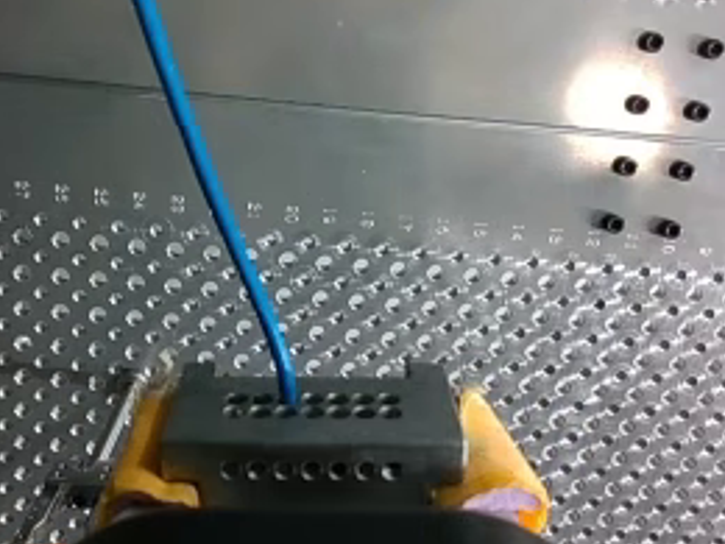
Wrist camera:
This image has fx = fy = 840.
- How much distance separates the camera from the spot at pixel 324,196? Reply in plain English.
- As far as I can tell, the spot at pixel 324,196 is 43.8 centimetres from the camera.
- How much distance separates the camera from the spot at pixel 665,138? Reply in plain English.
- As far as I can tell, the spot at pixel 665,138 is 44.5 centimetres from the camera.
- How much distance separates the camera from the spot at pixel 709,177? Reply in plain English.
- As far as I can tell, the spot at pixel 709,177 is 45.1 centimetres from the camera.
